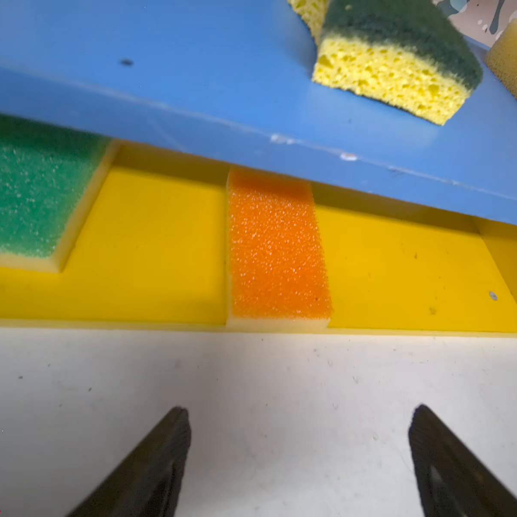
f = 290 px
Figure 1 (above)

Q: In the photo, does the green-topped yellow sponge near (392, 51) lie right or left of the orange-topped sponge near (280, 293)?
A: right
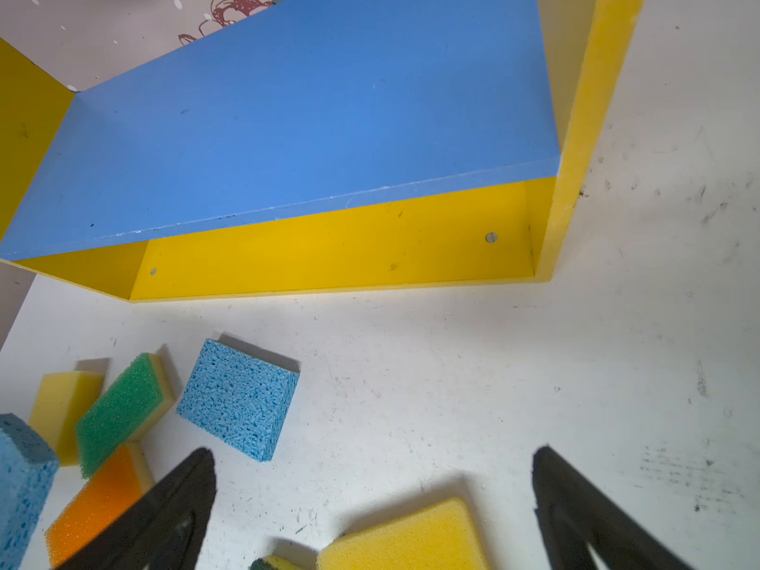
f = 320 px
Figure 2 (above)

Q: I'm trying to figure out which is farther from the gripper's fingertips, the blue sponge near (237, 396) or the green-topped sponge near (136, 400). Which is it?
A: the green-topped sponge
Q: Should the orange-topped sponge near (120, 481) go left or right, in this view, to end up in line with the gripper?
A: right
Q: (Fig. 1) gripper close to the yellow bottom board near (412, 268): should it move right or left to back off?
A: left
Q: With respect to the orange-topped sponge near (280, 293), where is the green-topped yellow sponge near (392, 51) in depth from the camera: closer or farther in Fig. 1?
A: closer
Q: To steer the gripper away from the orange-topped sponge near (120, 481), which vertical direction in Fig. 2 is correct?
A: up
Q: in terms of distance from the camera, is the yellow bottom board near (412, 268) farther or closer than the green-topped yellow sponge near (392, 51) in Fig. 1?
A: farther
